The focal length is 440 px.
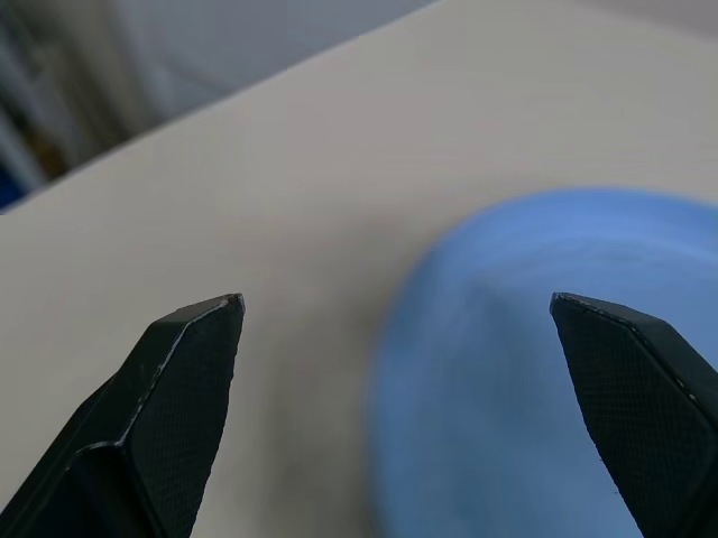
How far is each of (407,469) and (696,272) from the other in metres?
0.13

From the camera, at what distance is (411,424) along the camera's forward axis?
11.6 centimetres

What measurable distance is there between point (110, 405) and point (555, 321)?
0.09 meters

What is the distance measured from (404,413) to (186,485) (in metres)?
0.06

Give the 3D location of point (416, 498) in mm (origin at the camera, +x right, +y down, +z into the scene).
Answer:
(14, 53, 103)

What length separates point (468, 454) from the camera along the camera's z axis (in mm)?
111

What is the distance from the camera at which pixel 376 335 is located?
0.14 metres

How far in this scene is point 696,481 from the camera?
0.06m

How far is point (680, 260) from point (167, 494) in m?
0.18

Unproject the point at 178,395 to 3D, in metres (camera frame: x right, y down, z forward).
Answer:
(-0.028, 0.019, 0.069)

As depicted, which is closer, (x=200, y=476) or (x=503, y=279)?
(x=200, y=476)

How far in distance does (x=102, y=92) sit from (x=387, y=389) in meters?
0.99

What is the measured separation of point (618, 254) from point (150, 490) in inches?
6.59

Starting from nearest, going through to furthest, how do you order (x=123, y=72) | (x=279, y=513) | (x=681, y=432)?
(x=681, y=432)
(x=279, y=513)
(x=123, y=72)

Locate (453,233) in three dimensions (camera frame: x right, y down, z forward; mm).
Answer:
(34, -14, 158)

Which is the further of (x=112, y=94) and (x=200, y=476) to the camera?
(x=112, y=94)

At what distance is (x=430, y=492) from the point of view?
0.10 meters

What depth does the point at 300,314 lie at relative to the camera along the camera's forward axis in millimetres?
138

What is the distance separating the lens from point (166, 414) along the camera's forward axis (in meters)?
0.07

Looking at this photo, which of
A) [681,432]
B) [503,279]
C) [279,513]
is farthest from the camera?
[503,279]

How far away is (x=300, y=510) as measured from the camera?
0.10 m

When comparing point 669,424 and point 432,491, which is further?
point 432,491

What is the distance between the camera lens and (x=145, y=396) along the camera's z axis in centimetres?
6.2
